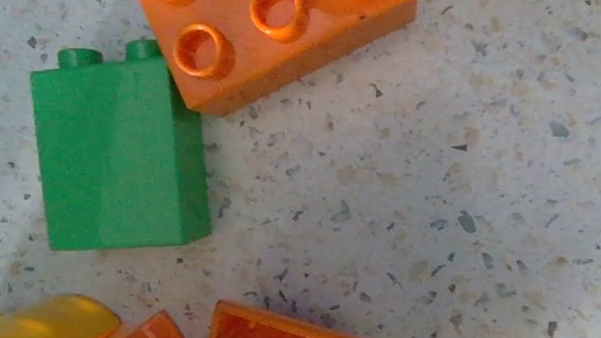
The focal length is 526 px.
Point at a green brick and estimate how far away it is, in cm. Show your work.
Pixel: (118, 161)
Edges: (111, 62), (130, 247)
Size in pixels = √((130 - 111)² + (247 - 62)²) = 186 px
True size ≈ 3.8 cm
Distance from the camera = focal length × true size / size in pixels = 526 × 3.8 / 186 = 10.7 cm
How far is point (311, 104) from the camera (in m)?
0.115
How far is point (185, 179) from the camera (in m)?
0.110
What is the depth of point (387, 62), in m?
0.111
